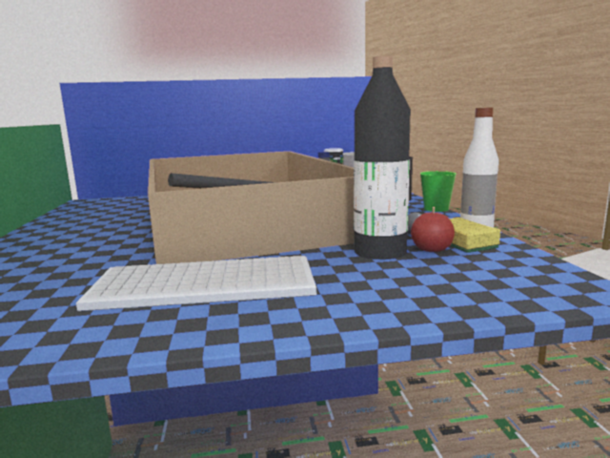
Report the point-to-point distance between the bottle located at x=381, y=166 and the sponge located at x=474, y=236.
Options: 0.097 meters | 0.047 meters | 0.200 meters | 0.415 meters
0.200 meters
Which sits closer to the camera, point x=387, y=422 or the sponge located at x=474, y=236, in this frame?
Options: the sponge located at x=474, y=236 | point x=387, y=422
the sponge located at x=474, y=236
I'd like to know which is nearer the camera: point x=433, y=189 or point x=205, y=236.
Options: point x=433, y=189 | point x=205, y=236
point x=205, y=236
Pick the farther one: the keyboard located at x=199, y=283 or point x=327, y=236.
Options: the keyboard located at x=199, y=283 | point x=327, y=236
point x=327, y=236
Which is the more faraway one, point x=170, y=163 or point x=153, y=268?
Options: point x=170, y=163 | point x=153, y=268
point x=170, y=163
Is the bottle located at x=381, y=166 further away from the camera than point x=327, y=164?
Options: Yes | No
No
What is the distance between the keyboard located at x=199, y=283 and point x=433, y=189, measured point to point?
Options: 0.290 meters | 0.631 meters | 0.428 meters
0.631 meters
how far between point x=327, y=236 and point x=170, y=163
Options: 0.324 meters | 0.642 meters
0.642 meters
